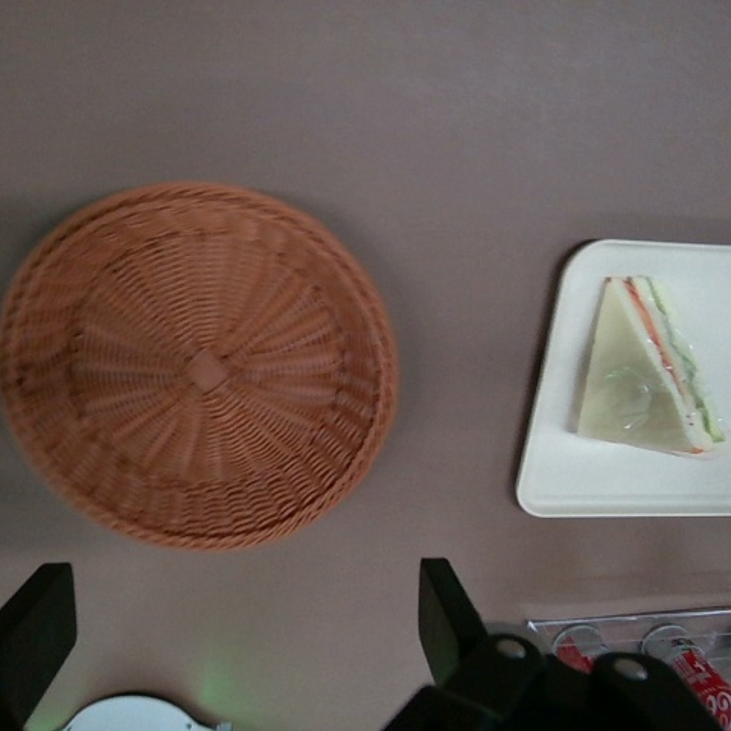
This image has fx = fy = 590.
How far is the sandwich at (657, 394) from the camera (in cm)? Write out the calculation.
Actual size ~ 11.6 cm
Edges: (648, 448), (672, 316)
Size in the image = sqrt((672 - 648)**2 + (448 - 316)**2) = 134 px
Depth = focal length * actual size / size in the image = 590 * 11.6 / 134 = 51.1 cm
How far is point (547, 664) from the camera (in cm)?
10.3
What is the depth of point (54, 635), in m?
0.133
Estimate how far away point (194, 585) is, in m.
0.575
